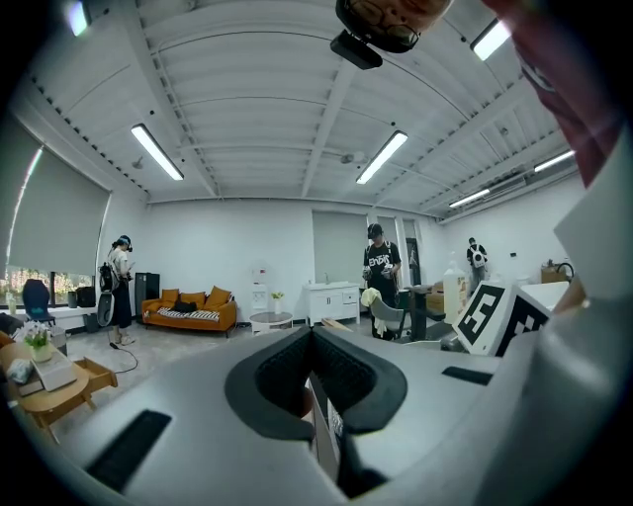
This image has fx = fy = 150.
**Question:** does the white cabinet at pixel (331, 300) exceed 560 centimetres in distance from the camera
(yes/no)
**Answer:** No.

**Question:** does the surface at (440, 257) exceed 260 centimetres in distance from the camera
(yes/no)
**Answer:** Yes.

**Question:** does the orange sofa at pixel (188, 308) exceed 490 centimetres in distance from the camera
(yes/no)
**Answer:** No.

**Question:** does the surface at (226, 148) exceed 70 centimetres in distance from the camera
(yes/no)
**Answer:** Yes.

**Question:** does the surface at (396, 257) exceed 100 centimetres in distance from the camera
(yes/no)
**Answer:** Yes.

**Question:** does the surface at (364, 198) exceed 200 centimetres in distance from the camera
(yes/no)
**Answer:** Yes.

